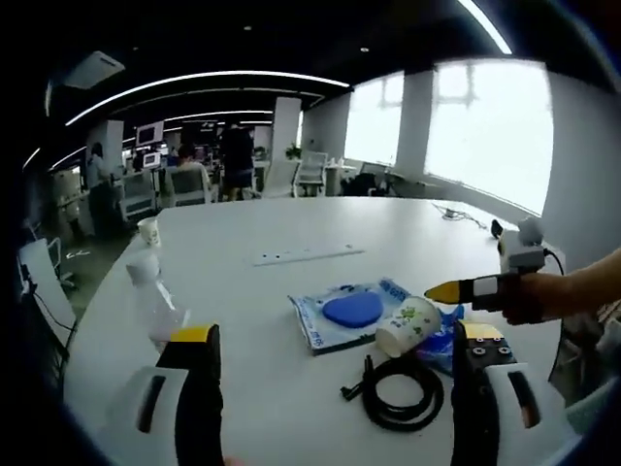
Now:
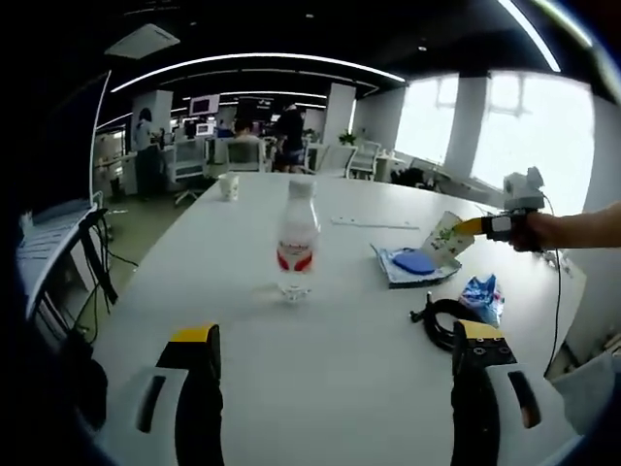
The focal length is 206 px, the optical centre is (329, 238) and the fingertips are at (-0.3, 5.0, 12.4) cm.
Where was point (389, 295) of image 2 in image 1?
[316, 364]
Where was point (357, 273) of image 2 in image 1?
[274, 337]
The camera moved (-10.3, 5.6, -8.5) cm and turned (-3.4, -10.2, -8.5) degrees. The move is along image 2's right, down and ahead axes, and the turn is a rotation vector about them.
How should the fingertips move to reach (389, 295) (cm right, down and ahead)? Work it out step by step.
Match in image 1: (316, 364)
Lens distortion: too large to triangulate
Estimated depth ≈ 33.7 cm
Right of the camera ≈ 10.4 cm
Down from the camera ≈ 9.8 cm
Offset = (right, down, depth) − fingertips = (10.4, 9.8, 33.7) − (-0.3, 5.0, 12.4) = (10.7, 4.8, 21.3) cm
Would the fingertips close on that exact spot? no
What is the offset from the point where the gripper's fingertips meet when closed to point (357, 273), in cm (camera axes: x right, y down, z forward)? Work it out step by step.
Match in image 1: (274, 337)
Lens distortion: too large to triangulate
Estimated depth ≈ 38.3 cm
Right of the camera = (x − centre x) × depth ÷ focal length = (357 − 329) × 38.3 ÷ 206 = 5.2 cm
Down from the camera = (y − centre y) × depth ÷ focal length = (273 − 238) × 38.3 ÷ 206 = 6.5 cm
Offset = (right, down, depth) − fingertips = (5.2, 6.5, 38.3) − (-0.3, 5.0, 12.4) = (5.5, 1.5, 25.9) cm
Would the fingertips close on that exact spot? no
